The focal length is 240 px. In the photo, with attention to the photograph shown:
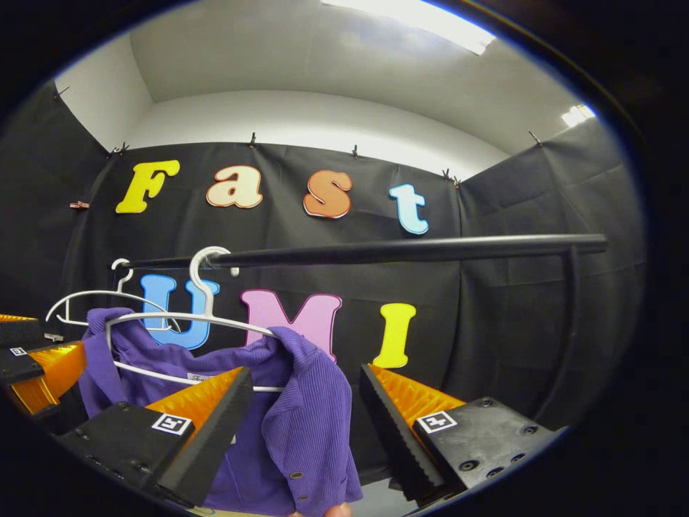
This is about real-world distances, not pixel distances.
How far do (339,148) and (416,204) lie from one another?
58.2 cm

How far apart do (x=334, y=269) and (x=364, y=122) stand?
1323mm

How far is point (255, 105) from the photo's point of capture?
1.121 m

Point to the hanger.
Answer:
(187,316)

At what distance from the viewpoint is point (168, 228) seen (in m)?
0.707

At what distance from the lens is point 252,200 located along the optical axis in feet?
2.757

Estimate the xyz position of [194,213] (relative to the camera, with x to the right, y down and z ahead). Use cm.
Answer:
(-58.6, -21.0, 75.5)

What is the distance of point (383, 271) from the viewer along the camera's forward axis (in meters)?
0.914

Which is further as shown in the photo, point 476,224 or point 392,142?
point 392,142

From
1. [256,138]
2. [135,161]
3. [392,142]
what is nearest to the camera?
[135,161]

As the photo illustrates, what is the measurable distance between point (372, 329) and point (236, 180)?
2.893ft

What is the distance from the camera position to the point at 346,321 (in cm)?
80.4

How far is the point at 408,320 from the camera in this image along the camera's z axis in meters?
0.887

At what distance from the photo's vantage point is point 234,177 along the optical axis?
86.2cm

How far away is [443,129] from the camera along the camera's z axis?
184.5cm

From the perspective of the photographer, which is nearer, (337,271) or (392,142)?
(337,271)

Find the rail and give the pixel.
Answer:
(382, 252)

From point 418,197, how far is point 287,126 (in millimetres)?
889

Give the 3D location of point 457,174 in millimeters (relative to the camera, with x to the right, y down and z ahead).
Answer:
(772, -621, 1303)
